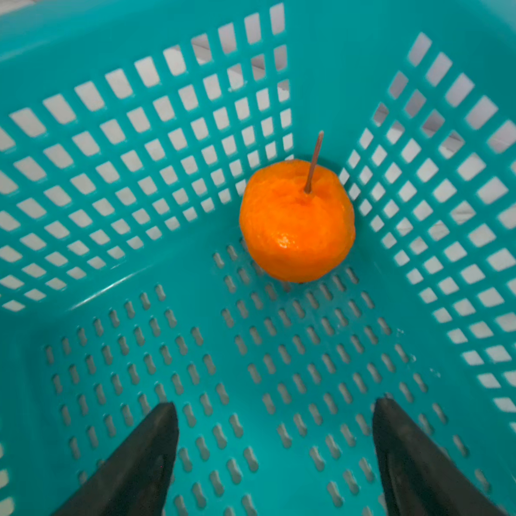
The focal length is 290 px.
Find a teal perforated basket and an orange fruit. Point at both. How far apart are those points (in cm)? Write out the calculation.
Teal perforated basket: at (69, 135), depth ~ 10.4 cm
Orange fruit: at (298, 226), depth ~ 13.2 cm
Offset across the image ~ 9.0 cm
Depth offset = 13.2 - 10.4 = 2.8 cm
Distance = sqrt(offset across the image**2 + depth offset**2) = sqrt(9.0**2 + 2.8**2) = 9.4 cm
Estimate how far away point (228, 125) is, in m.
0.135
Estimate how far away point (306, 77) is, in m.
0.133
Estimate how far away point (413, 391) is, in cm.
14.8
